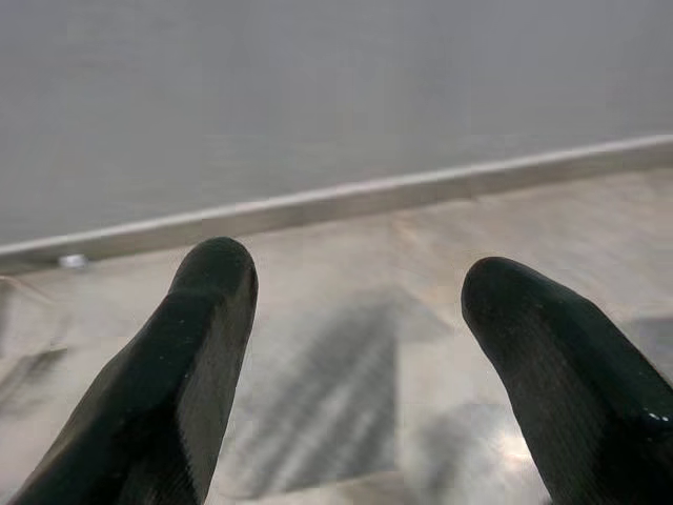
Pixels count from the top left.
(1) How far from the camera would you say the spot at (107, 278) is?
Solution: 34.6 inches
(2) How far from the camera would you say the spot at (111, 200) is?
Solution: 30.9 inches
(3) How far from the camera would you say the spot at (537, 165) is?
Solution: 34.1 inches
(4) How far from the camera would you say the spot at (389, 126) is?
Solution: 29.7 inches
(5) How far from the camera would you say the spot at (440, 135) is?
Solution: 30.6 inches
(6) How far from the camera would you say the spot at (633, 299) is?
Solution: 31.4 inches
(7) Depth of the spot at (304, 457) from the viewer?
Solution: 27.2 inches
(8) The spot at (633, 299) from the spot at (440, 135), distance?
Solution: 18.6 inches
